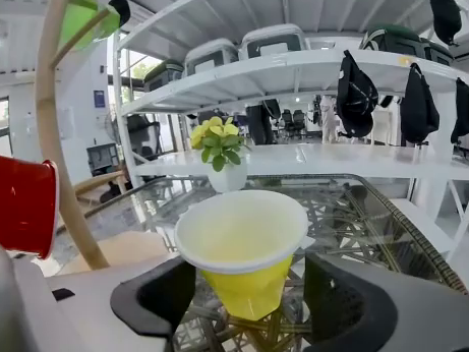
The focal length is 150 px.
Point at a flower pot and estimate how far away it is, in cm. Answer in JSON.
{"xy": [232, 178], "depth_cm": 30.0}
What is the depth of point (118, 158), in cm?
318.7
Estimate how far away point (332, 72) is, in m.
0.503
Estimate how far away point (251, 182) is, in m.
0.376
